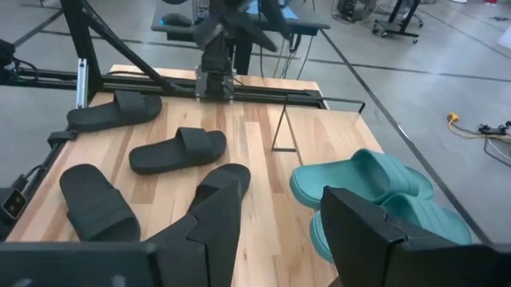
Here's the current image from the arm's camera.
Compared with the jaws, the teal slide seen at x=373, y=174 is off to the right.
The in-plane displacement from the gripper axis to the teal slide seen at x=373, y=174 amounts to 191 mm to the right and 152 mm down.
